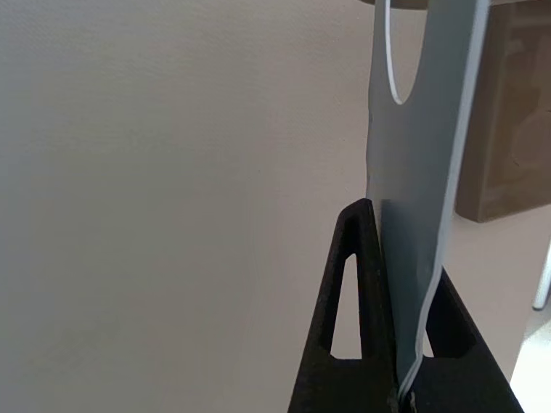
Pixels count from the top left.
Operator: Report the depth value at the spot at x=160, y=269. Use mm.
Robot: 247
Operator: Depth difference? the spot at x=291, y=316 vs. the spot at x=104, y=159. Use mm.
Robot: 83
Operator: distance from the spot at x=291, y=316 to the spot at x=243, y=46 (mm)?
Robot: 164
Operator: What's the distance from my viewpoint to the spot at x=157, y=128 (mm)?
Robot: 212
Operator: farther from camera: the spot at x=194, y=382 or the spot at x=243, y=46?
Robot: spot at x=194, y=382
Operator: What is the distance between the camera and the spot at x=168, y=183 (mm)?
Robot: 226
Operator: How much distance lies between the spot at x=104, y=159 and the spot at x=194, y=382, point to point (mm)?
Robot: 154
